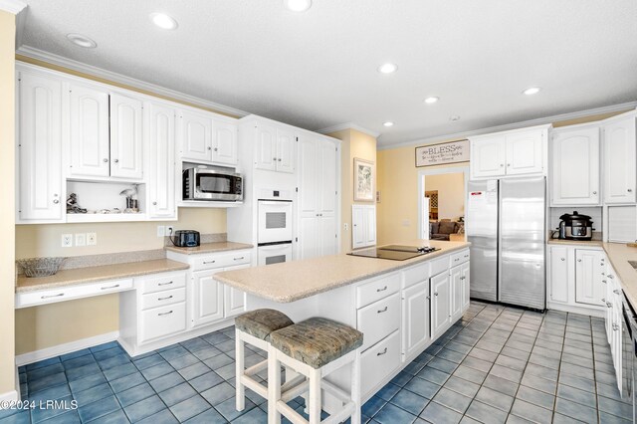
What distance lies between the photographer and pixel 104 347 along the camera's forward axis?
2.92 metres

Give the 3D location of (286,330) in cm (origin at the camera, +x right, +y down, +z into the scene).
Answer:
(-18, 66, 175)

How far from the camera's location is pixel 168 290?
9.48 ft

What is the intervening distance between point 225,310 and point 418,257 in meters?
2.09

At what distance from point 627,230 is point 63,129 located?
5.81 m

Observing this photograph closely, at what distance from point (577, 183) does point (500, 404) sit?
325cm

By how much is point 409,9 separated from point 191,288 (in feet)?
9.65

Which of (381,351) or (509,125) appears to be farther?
(509,125)

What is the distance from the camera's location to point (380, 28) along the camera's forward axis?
2.24 metres

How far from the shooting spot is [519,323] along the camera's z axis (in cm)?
354

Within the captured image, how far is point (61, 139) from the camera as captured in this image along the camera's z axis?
249 centimetres

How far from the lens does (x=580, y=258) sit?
149 inches

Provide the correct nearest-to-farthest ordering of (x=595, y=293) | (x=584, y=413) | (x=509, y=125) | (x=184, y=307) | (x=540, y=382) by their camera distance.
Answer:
1. (x=584, y=413)
2. (x=540, y=382)
3. (x=184, y=307)
4. (x=595, y=293)
5. (x=509, y=125)

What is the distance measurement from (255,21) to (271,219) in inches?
83.8

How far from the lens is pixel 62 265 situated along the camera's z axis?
2.73 m

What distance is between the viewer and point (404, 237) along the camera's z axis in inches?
232

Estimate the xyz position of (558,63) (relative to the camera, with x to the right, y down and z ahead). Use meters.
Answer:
(2.10, -1.30, 2.74)

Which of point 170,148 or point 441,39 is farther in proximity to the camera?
point 170,148

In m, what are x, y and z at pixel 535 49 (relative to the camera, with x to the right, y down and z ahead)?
(1.74, -1.30, 2.50)

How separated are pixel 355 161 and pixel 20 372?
13.8 feet

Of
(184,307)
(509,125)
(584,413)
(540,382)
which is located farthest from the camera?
(509,125)

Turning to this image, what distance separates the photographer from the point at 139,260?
3.18m

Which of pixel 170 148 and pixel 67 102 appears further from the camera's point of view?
pixel 170 148
